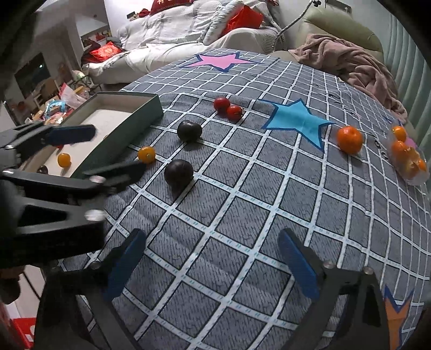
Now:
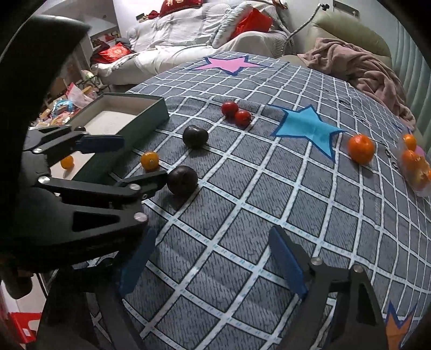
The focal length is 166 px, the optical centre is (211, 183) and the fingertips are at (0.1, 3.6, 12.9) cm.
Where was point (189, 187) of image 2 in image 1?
[184, 179]
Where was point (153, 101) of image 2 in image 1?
[147, 99]
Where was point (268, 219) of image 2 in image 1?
[261, 205]
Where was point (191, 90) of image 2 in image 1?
[184, 87]
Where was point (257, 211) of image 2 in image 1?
[251, 198]
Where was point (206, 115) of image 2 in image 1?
[199, 110]
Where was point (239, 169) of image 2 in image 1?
[232, 160]
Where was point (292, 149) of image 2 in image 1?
[282, 140]
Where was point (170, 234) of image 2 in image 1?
[169, 223]
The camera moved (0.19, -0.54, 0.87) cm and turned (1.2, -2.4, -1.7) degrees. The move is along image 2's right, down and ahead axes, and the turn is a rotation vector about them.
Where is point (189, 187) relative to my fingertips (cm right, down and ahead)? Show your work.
In image 1: (184, 179)
Lens distortion: small
Without the rotation = (184, 179) rotated by (-1.2, 2.4, 1.7) degrees = (191, 182)
Shift in y = 182 - 187 = -5 px, too small to triangulate
Estimated depth ≈ 13.9 cm
Right of the camera = (x - centre x) · depth / focal length = (189 - 211) · 13.9 / 166 = -1.8 cm
Down from the camera = (y - centre y) · depth / focal length = (187 - 183) · 13.9 / 166 = 0.3 cm
Offset = (right, down, depth) - fingertips = (-1.8, 0.3, 13.9) - (0.1, 3.6, 12.9) = (-1.9, -3.3, 1.0) cm
Between the fingers? no
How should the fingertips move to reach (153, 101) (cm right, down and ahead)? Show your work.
In image 1: (147, 99)
Lens distortion: too large to triangulate
Estimated depth ≈ 21.3 cm
Right of the camera ≈ -8.5 cm
Down from the camera ≈ -12.0 cm
Offset = (right, down, depth) - fingertips = (-8.5, -12.0, 21.3) - (0.1, 3.6, 12.9) = (-8.6, -15.6, 8.4) cm
Between the fingers? no
